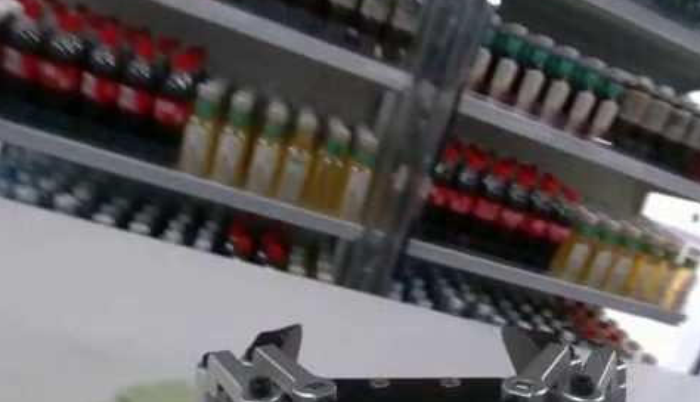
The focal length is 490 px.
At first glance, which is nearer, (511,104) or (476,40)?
(476,40)

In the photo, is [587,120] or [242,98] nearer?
[242,98]

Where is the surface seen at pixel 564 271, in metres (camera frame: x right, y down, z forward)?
(0.568, 0.185, 1.252)

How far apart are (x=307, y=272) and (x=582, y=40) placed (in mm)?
1064

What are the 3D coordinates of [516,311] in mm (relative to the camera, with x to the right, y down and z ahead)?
(492, 325, 1407)

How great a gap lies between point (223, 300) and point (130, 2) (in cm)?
106.5

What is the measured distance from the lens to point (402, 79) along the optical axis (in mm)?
1056

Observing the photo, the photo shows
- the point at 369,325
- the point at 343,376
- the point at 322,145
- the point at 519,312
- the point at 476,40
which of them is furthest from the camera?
the point at 519,312

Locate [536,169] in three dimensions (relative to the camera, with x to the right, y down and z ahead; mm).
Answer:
(564, -95, 1444)

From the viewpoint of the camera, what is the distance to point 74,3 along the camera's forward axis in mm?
1251

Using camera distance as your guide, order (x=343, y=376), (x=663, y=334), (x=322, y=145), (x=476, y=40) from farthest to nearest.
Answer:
(x=663, y=334) → (x=322, y=145) → (x=476, y=40) → (x=343, y=376)

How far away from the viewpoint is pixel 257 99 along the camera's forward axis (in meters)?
1.137

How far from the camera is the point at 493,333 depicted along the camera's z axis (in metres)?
0.617

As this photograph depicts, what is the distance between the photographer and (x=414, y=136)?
1.008 metres

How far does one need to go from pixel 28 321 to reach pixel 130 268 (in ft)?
0.398

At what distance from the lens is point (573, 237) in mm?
1245

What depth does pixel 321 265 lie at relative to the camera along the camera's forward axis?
1.226 meters

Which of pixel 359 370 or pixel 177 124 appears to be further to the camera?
pixel 177 124

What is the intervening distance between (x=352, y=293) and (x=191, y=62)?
0.734m

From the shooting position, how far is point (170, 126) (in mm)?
1042

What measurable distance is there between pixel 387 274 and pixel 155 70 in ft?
2.111

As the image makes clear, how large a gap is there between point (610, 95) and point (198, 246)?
106.2cm

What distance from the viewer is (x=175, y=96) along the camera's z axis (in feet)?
3.373
